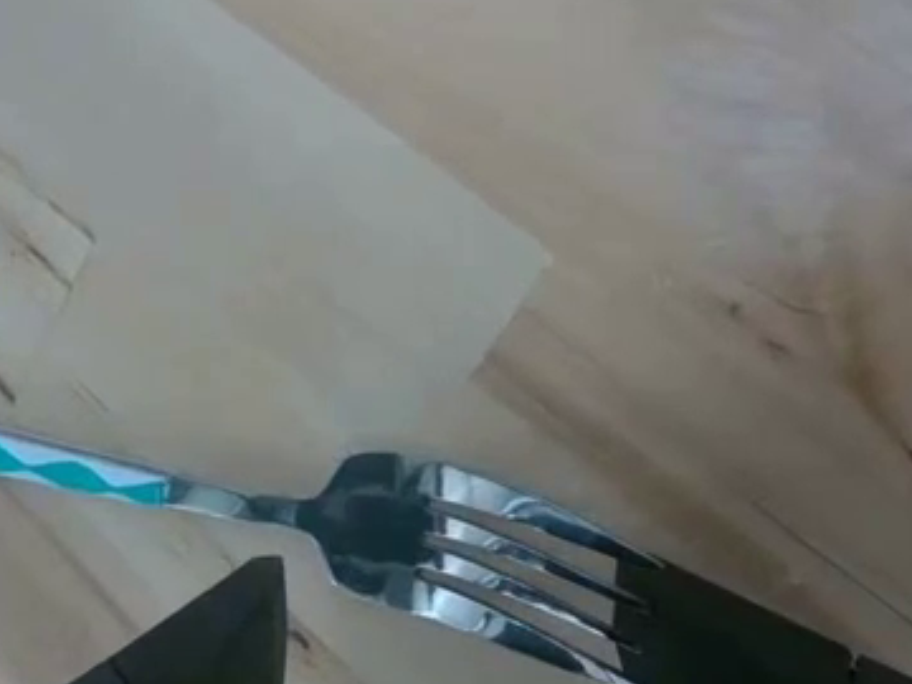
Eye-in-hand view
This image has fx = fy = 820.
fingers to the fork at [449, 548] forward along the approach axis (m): 0.010
